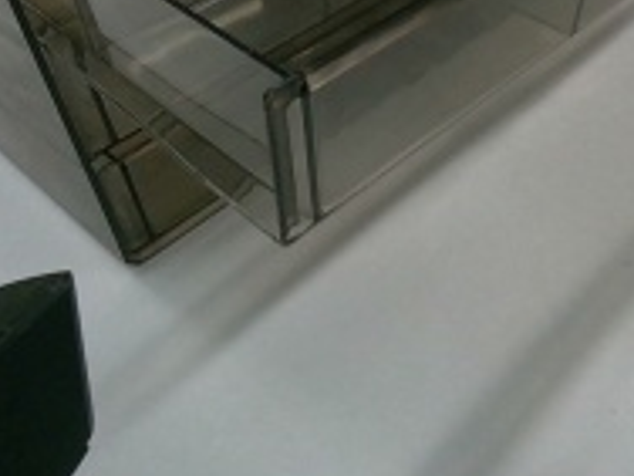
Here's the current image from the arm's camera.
Input: Relative to the point at column 497, row 45, how far back does the point at column 288, row 356 sit? (in mm)
Output: approx. 58 mm
Input: Relative to the point at column 345, row 140, how far back does the point at column 615, row 474 sit? (in mm)
Output: approx. 44 mm
Input: Relative to the point at column 301, row 332, how far back does the point at column 561, row 79 sit? (in mm)
Output: approx. 60 mm
Input: How far is the point at column 288, row 356 away from the point at column 497, row 45? (in mm)
Output: approx. 94 mm
Input: What depth does the camera see the point at column 446, row 241 at? (in mm)
Output: approx. 203 mm
Input: distance from the point at column 615, row 474 to the point at column 301, row 332? (in mm)
Output: approx. 81 mm
